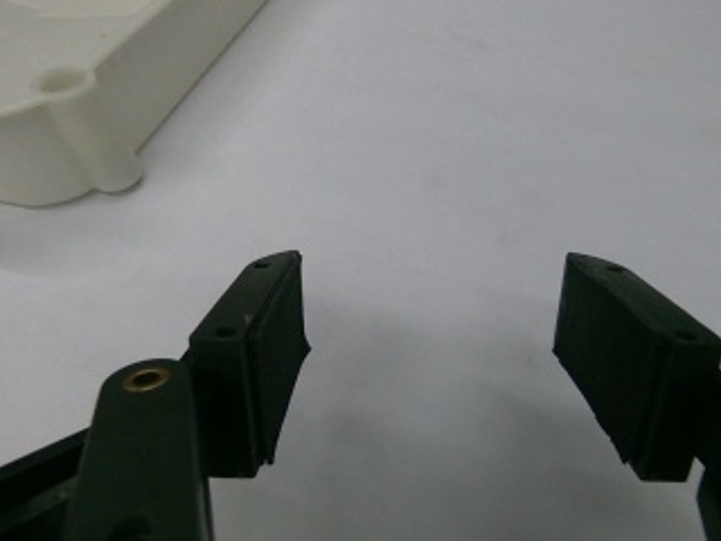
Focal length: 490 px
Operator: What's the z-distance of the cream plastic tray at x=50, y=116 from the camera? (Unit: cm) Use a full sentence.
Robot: Seen from the camera, the cream plastic tray at x=50, y=116 lies at a depth of 13.8 centimetres.
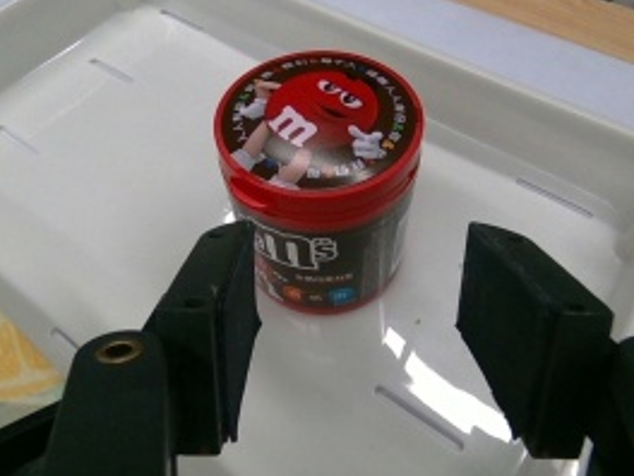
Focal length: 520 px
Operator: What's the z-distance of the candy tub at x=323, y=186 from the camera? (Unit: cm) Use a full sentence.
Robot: Seen from the camera, the candy tub at x=323, y=186 lies at a depth of 14.5 centimetres.
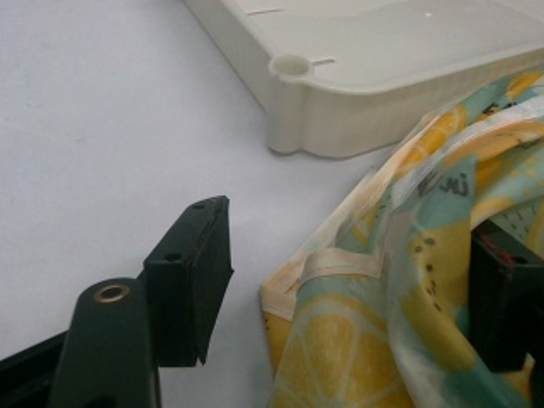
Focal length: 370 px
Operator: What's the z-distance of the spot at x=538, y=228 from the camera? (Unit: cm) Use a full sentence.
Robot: Seen from the camera, the spot at x=538, y=228 lies at a depth of 8.5 centimetres.
